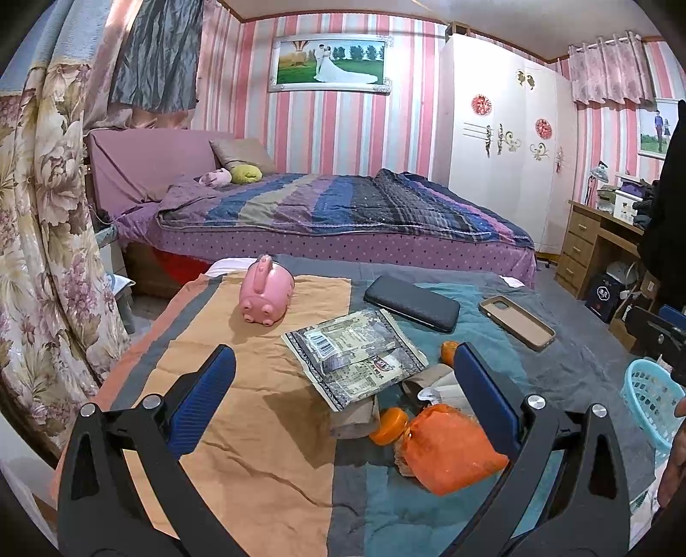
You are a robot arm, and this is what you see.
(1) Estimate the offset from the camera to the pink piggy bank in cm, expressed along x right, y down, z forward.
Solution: (-10.1, 1.7, 34.9)
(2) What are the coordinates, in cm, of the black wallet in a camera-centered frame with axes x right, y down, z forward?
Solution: (9.1, 3.9, 42.2)
